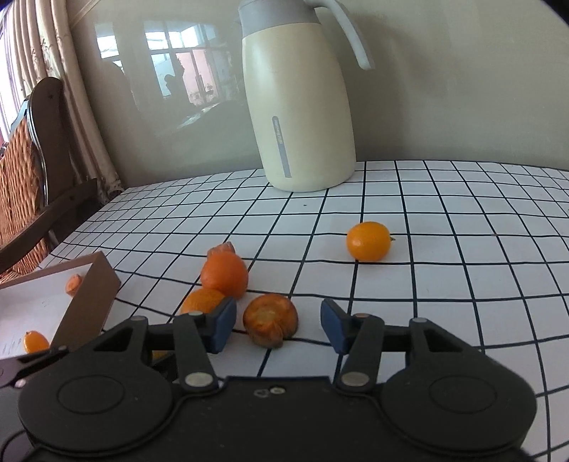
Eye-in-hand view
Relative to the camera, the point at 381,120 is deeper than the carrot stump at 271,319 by 21 cm.
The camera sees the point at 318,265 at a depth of 22 cm.
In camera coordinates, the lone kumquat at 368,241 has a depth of 20 cm.
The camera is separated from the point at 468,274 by 17 cm.
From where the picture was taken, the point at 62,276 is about 24 cm away.
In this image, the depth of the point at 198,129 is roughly 48 cm.
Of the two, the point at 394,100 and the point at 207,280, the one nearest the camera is the point at 207,280.
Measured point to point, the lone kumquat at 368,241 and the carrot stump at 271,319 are 10 cm apart.
